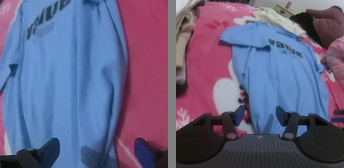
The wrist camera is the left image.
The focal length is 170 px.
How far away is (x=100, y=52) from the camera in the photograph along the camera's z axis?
214mm

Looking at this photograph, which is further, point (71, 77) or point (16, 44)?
point (16, 44)

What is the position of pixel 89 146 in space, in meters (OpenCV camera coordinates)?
(0.006, 0.073, 0.187)

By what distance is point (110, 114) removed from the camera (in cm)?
18.4

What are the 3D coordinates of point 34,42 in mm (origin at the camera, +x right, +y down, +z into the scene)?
(-108, -93, 353)

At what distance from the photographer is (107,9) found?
21.8 centimetres

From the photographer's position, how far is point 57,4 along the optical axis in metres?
0.324

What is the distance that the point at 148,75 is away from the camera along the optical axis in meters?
0.168

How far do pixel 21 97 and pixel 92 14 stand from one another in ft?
0.730

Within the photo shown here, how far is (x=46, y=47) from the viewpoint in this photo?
1.014 feet

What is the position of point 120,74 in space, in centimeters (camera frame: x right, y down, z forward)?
(4.0, -1.1, 18.4)

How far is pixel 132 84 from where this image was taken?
17.8 cm

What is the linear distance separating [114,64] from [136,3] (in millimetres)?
91

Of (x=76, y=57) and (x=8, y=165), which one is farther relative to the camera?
(x=76, y=57)

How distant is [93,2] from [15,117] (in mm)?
282

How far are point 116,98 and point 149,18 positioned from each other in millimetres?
103

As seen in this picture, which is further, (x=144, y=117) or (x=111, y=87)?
(x=111, y=87)

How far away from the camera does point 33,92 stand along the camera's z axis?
1.030 ft

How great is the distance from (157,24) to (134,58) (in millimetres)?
48

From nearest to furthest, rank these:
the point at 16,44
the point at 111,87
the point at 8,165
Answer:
the point at 8,165 < the point at 111,87 < the point at 16,44

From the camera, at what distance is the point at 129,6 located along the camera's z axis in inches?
8.03

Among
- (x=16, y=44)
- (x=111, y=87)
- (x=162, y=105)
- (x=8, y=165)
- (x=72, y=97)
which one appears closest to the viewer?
(x=8, y=165)

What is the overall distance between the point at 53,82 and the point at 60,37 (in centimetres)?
8.0
